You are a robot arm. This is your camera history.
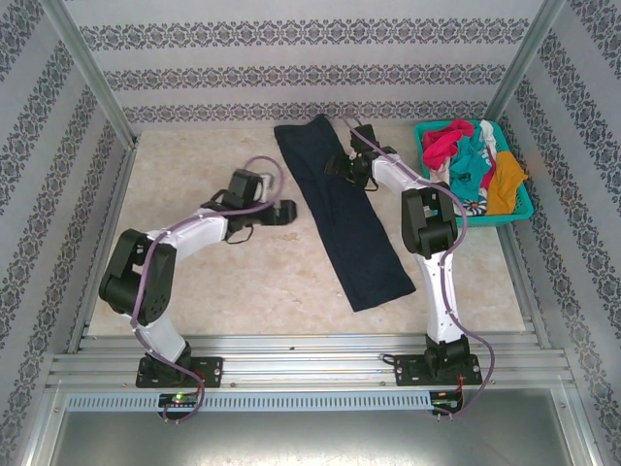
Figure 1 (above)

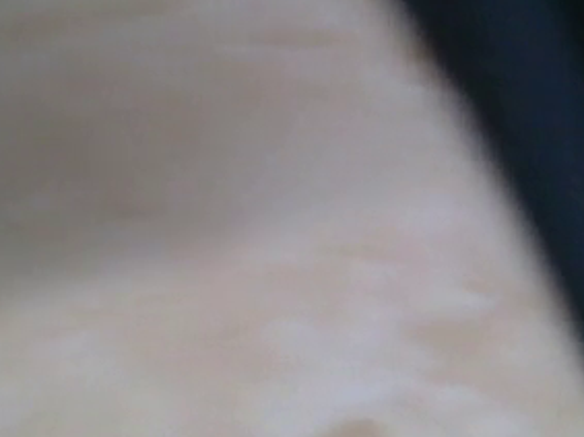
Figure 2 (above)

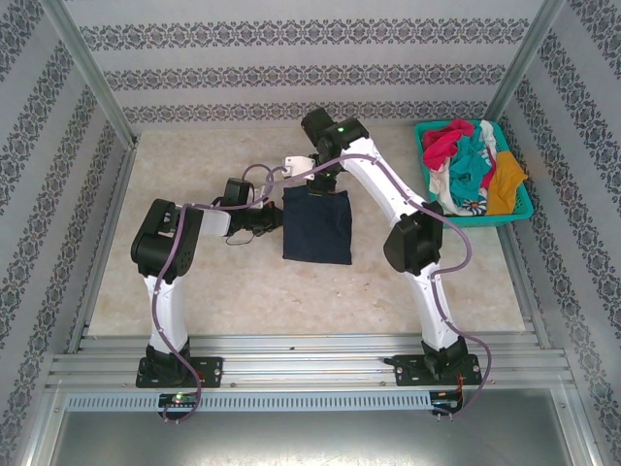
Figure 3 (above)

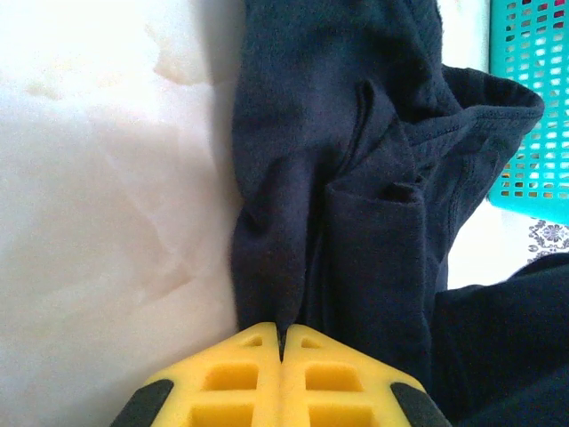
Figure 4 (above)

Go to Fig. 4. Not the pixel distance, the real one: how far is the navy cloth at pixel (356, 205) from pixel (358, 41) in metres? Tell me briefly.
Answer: About 0.044 metres apart.
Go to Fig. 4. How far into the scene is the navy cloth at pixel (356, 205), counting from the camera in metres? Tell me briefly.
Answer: Roughly 0.093 metres.
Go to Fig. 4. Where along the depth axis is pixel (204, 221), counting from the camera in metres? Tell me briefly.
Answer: Estimated at 0.082 metres.
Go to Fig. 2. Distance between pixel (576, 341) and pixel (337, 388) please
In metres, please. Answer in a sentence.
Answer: That's roughly 0.071 metres.
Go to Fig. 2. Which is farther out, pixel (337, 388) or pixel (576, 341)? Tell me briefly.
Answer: Pixel (576, 341), by depth.
